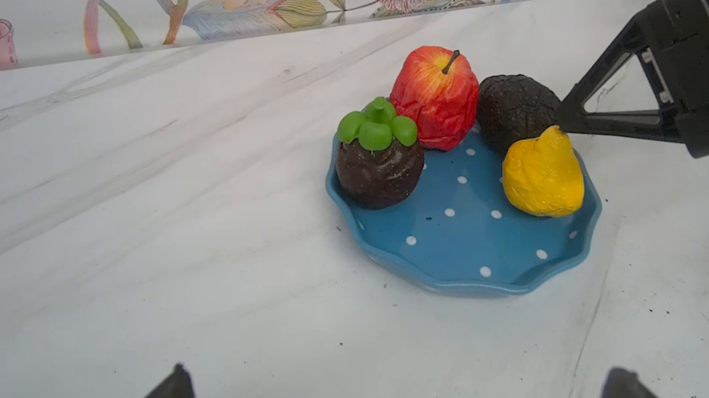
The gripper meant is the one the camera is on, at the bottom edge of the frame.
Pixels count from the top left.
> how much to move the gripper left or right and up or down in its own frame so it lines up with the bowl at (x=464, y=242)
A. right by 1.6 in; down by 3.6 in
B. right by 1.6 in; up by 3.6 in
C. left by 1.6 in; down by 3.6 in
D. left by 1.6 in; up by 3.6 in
A
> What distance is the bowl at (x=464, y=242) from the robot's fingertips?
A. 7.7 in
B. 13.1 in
A
